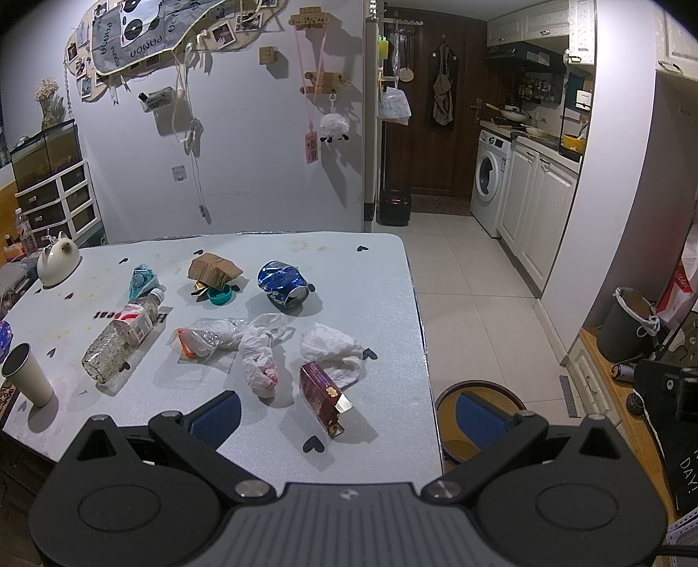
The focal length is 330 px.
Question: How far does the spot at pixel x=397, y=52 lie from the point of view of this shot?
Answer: 80.6 in

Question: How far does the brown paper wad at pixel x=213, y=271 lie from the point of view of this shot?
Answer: 24.3 in

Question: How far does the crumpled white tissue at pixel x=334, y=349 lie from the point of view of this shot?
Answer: 18.6 in

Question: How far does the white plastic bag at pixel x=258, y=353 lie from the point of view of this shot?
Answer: 18.1 in

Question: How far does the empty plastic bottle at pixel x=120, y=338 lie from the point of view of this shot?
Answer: 18.4 in

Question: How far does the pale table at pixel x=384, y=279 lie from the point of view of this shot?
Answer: 26.4 in

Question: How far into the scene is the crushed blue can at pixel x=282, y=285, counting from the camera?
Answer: 22.3 in

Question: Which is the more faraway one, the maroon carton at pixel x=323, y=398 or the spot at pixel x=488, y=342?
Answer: the spot at pixel x=488, y=342

